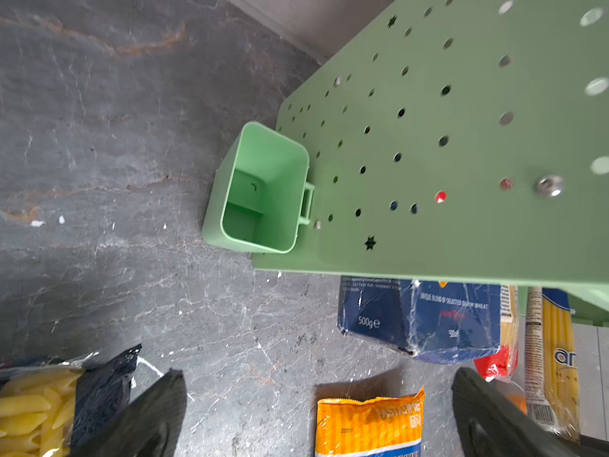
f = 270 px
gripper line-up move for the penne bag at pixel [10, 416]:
16 cm to the left, 6 cm down
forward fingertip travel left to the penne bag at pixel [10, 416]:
3 cm
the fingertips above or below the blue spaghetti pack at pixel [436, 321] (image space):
below
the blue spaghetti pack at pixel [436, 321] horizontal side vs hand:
right
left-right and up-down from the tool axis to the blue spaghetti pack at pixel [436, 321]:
8 cm to the right, 5 cm down
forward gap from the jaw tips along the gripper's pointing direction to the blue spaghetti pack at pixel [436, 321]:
8 cm
